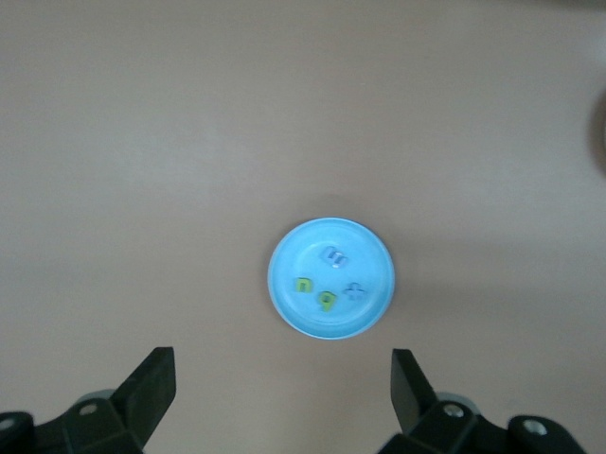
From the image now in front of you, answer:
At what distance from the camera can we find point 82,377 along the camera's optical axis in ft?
2.10

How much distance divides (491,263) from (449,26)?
0.39 metres

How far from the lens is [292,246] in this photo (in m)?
0.60

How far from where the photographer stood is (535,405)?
0.63 m

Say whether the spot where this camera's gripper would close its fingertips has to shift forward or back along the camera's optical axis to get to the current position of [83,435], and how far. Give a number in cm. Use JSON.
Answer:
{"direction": "back", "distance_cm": 7.2}

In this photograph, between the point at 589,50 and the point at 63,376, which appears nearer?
the point at 589,50

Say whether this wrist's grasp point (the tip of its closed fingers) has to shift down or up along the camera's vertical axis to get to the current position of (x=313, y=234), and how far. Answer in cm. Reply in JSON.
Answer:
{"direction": "up", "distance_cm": 5.7}

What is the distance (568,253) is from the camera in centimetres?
60.7

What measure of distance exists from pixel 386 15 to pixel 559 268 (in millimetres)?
502

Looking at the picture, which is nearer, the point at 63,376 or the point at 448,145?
the point at 448,145

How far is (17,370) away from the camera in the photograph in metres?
0.64

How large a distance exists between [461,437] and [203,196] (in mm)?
567

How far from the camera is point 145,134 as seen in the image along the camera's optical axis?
0.60 meters

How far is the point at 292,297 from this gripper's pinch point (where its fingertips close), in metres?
0.45

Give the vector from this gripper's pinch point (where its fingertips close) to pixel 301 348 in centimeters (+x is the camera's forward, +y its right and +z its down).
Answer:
(46.3, 0.3, 13.9)

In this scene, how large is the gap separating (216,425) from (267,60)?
24.71 inches

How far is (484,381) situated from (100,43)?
2.799 feet

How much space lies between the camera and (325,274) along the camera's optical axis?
0.61m

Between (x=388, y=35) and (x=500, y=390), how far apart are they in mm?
624

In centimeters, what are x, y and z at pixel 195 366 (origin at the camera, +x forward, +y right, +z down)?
(63.4, -19.2, 23.5)

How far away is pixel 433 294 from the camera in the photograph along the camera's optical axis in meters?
0.61

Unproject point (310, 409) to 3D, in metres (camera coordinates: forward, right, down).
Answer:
(0.637, 0.007, 0.311)

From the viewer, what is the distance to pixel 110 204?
2.006 feet

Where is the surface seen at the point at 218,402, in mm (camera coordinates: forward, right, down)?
(639, -154, 300)
